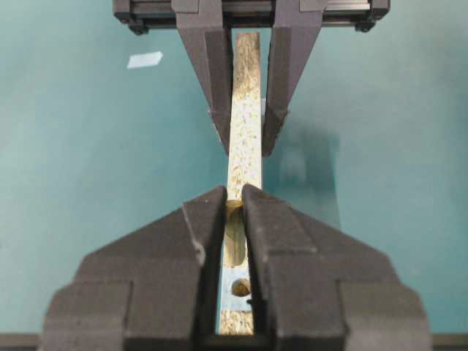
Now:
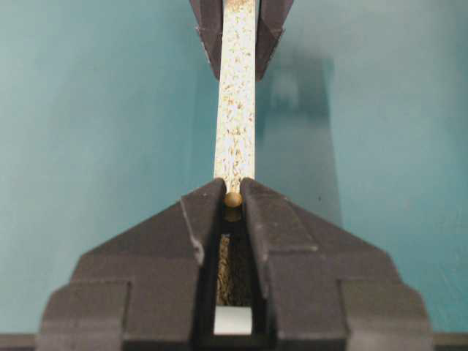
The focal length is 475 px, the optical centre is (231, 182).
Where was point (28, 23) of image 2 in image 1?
[92, 202]
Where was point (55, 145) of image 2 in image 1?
hidden
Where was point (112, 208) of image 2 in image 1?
out of view
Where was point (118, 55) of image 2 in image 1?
hidden
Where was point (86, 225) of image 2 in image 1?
out of view
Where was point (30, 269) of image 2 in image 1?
out of view
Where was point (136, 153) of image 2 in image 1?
hidden
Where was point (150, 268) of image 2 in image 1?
on the gripper
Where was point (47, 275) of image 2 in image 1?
out of view
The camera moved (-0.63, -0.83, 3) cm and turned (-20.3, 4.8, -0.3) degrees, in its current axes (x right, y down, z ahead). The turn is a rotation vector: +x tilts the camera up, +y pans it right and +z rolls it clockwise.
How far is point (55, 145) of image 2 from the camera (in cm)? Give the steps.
Match in image 1: hidden, so can't triangulate
Depth ≈ 20.4 cm
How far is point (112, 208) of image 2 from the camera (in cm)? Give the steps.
Match in image 1: out of view, so can't triangulate
Depth ≈ 19.0 cm
